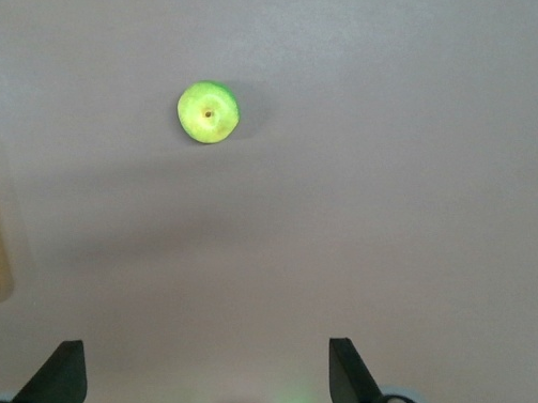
* **gap fingertips the green apple located at (206, 106):** 0.398 m
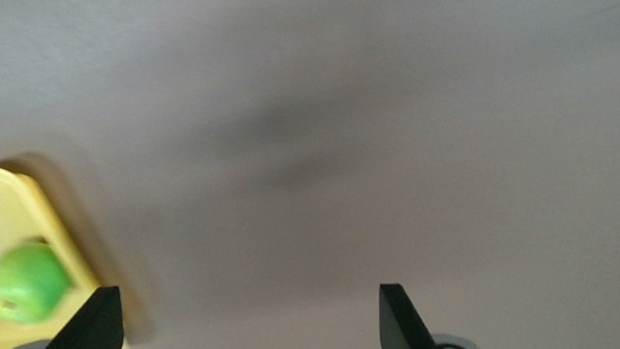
* **gap fingertips the green apple located at (26, 283):** 0.367 m
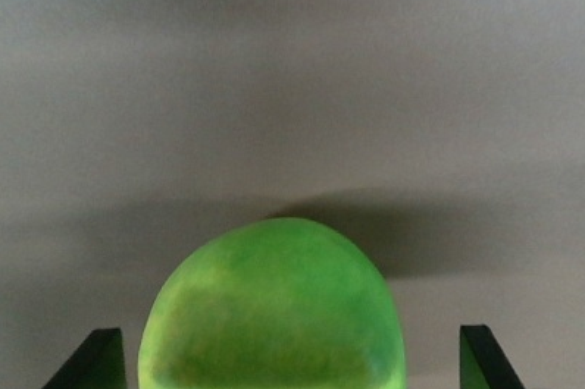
* **gap fingertips the green apple located at (272, 361):** 0.016 m
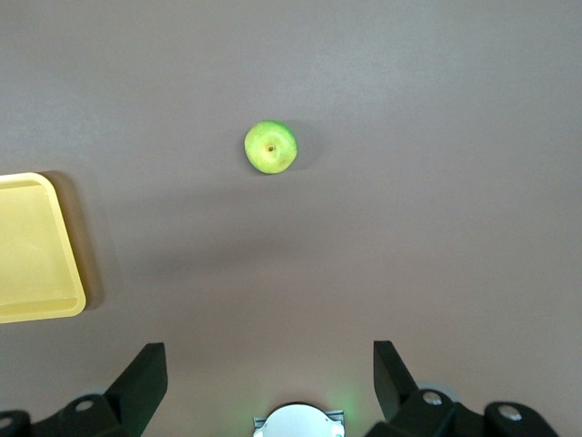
* **gap fingertips the green apple located at (269, 141):** 0.394 m
